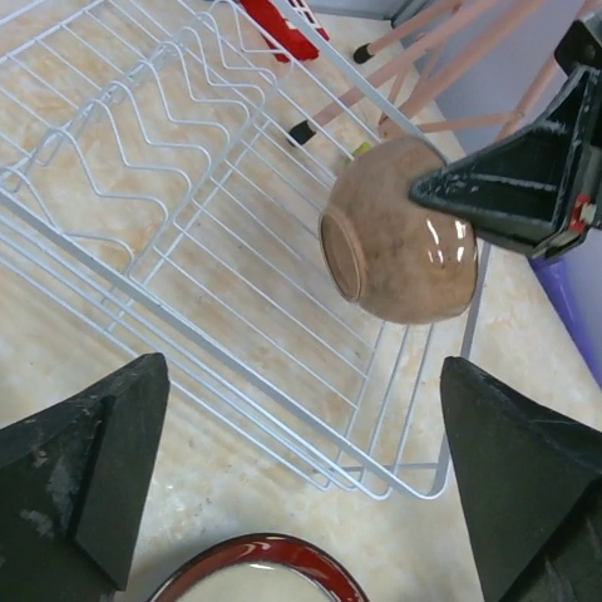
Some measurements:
Input: In the photo, does the bowl seen at (395, 245) lie right or left of the red-rimmed cream plate seen at (262, 567)?
Output: right
Input: Does the rack seen at (70, 124) need to move down or up in the image so that it reaches the bowl seen at (395, 245)?
Output: down
Input: To be placed on the bowl seen at (395, 245), does the red-rimmed cream plate seen at (262, 567) have to go down or up in the frame?
Output: up
Input: is the rack seen at (70, 124) left or right of the red-rimmed cream plate seen at (262, 567) in this picture?
Output: left
